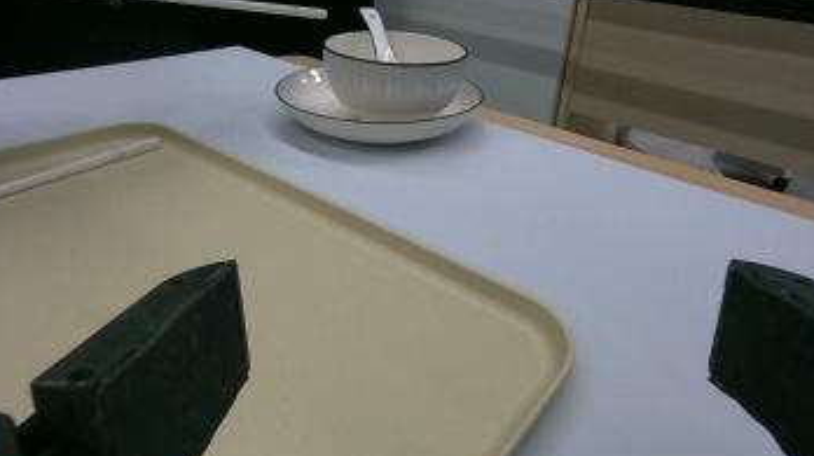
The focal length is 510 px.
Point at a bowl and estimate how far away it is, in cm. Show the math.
Position in the image: (405, 90)
Opposite edges: (328, 74), (464, 74)
Apparent size = 464 - 328 = 136 px
Actual size ≈ 10.3 cm
Distance = focal length · actual size / apparent size = 510 · 10.3 / 136 = 38.6 cm
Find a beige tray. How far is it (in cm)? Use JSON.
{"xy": [412, 358], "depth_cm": 21.6}
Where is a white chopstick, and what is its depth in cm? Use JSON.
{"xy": [141, 148], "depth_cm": 36.7}
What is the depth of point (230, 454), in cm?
17.3
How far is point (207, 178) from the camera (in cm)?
34.0
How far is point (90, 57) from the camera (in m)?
0.894
